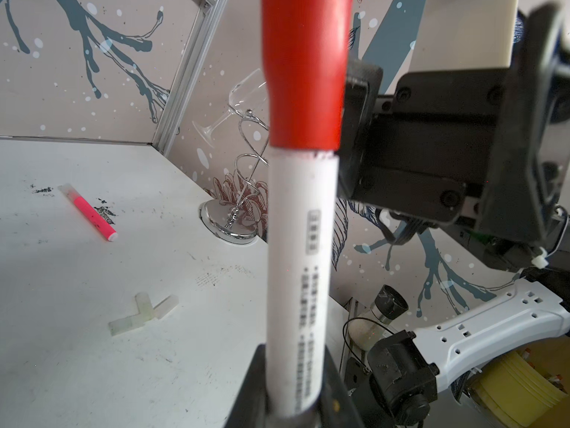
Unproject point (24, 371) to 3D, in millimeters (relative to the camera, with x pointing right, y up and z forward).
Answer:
(-245, -138, 244)

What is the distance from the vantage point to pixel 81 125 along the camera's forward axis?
0.59 meters

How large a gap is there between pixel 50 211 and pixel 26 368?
233mm

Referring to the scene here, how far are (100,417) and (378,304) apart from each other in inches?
18.06

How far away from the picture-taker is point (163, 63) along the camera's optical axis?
668 millimetres

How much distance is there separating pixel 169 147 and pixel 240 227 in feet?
1.26

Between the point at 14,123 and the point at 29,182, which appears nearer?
the point at 29,182

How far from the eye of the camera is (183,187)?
65.8 centimetres

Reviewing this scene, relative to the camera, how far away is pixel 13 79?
45.7 cm

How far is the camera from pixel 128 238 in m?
0.44

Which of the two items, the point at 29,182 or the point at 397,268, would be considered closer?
the point at 29,182

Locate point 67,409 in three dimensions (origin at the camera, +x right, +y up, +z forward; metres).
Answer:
(-0.202, -0.169, 0.240)

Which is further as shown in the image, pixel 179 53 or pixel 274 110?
pixel 179 53

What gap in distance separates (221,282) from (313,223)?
453mm

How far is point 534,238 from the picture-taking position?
3.47 inches

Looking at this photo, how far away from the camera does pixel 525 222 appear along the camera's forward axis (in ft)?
0.28

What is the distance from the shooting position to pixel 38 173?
0.44 m
